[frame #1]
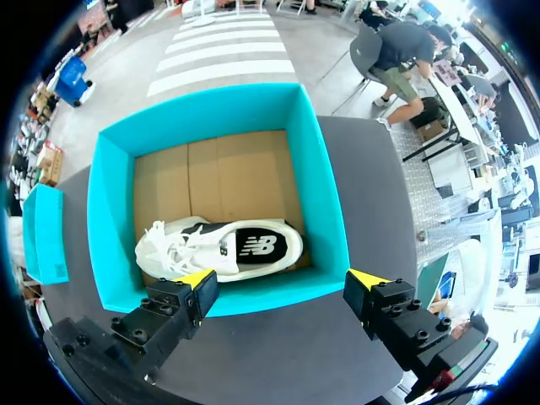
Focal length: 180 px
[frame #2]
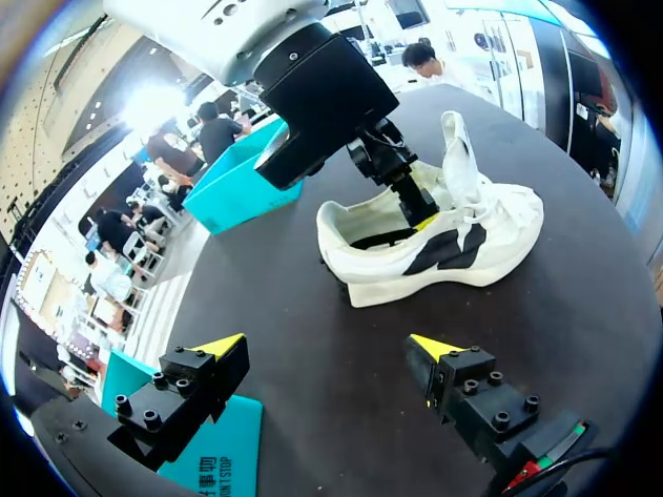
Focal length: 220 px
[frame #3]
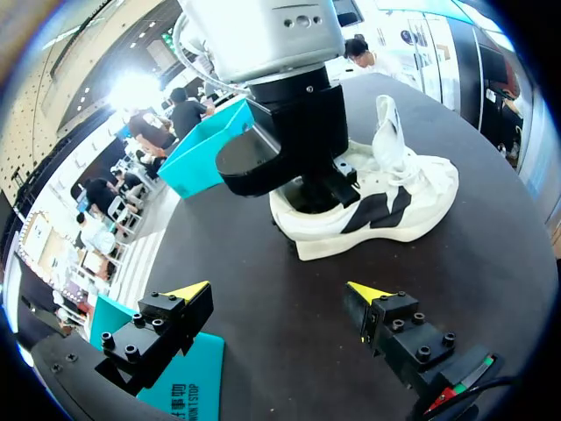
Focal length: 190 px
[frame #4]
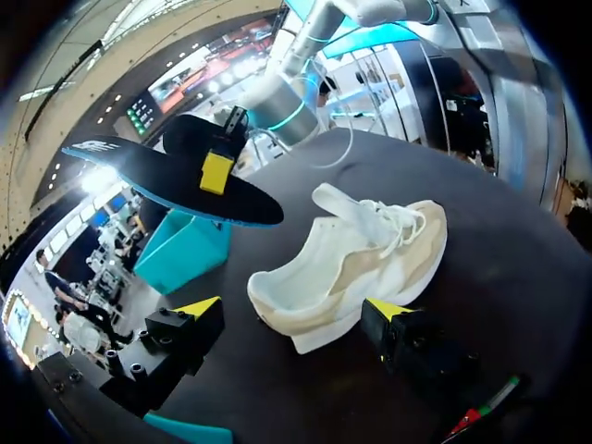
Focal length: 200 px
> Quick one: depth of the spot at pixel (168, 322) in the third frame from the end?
186.7 centimetres.
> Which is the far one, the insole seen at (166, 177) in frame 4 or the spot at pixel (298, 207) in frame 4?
The spot at pixel (298, 207) in frame 4.
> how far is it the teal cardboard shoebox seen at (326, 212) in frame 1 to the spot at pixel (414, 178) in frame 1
169.7 centimetres.
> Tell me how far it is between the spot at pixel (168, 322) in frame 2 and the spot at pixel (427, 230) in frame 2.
264.8 centimetres.
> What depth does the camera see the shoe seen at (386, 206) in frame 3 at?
18.6 centimetres.
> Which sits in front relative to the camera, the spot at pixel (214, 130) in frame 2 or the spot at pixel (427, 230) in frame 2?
The spot at pixel (427, 230) in frame 2.
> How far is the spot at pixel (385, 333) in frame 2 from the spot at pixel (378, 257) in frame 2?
9.2 centimetres.
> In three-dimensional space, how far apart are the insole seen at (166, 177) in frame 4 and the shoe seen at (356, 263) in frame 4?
18.4 centimetres.
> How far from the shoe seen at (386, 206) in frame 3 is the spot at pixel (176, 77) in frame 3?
706.5 centimetres.
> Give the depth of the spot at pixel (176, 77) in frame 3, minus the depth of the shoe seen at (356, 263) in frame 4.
404.6 centimetres.
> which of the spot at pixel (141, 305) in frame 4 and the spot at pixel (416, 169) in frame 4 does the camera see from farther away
The spot at pixel (141, 305) in frame 4.
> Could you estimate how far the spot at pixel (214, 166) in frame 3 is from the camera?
48.4 centimetres.
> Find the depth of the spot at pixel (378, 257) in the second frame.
20.3 centimetres.
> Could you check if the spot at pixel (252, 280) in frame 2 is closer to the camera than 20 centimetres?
No.
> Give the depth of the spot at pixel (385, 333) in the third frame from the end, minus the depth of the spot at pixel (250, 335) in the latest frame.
-5.4 centimetres.
